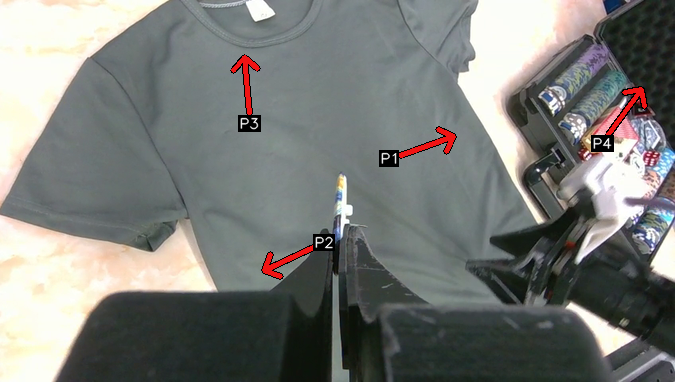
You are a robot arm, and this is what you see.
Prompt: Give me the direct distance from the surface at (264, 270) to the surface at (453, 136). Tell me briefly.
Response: Straight line: 0.312 meters.

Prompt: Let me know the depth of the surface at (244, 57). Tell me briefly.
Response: It's roughly 0.391 meters from the lens.

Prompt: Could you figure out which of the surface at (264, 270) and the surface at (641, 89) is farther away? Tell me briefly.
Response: It's the surface at (641, 89).

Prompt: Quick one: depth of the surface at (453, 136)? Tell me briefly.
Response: Its depth is about 0.483 meters.

